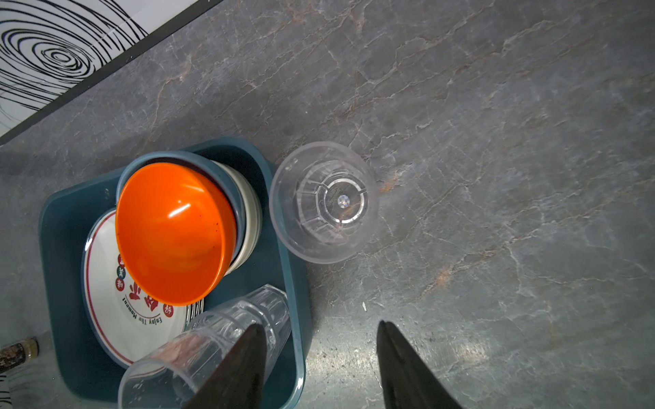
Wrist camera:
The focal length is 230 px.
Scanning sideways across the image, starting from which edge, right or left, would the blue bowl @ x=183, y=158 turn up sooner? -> Left.
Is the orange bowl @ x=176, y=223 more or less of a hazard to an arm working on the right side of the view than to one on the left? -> Less.
